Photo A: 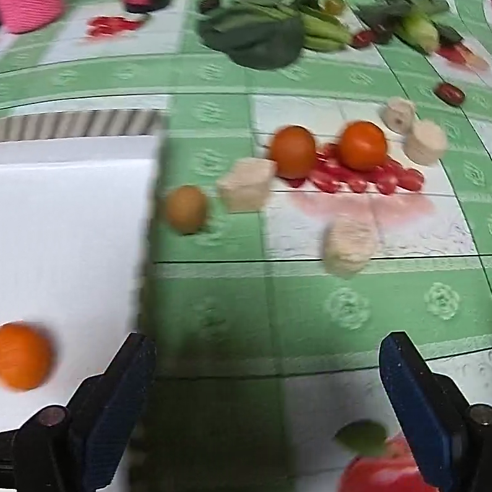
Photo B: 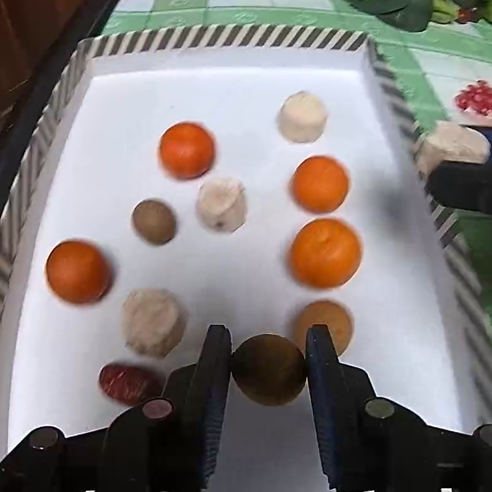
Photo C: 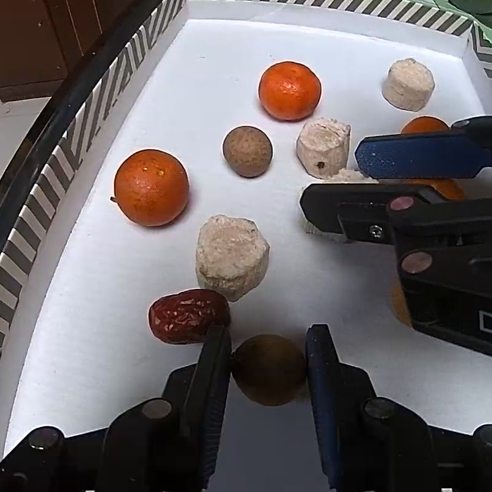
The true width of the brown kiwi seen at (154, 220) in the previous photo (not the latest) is 0.021m.
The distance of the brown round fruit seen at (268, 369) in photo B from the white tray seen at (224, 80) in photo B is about 0.221m.
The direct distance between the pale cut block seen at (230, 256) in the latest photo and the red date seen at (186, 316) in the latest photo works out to 0.027m.
